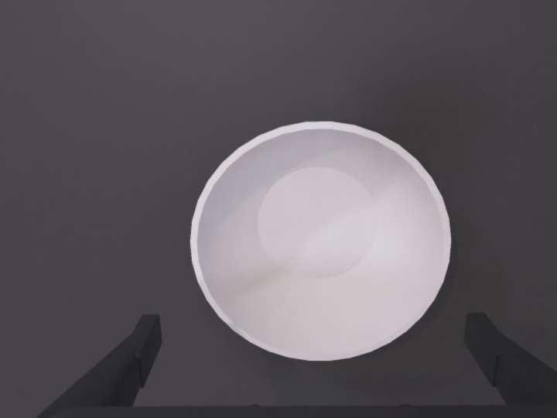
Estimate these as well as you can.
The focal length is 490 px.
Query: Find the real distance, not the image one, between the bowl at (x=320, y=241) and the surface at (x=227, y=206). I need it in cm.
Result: 5.3 cm
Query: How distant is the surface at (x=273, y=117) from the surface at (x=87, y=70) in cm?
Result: 9.3 cm
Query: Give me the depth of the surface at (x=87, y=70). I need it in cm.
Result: 23.7 cm
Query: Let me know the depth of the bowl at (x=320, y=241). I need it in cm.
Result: 25.4 cm
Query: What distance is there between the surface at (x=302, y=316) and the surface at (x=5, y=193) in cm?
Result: 17.0 cm
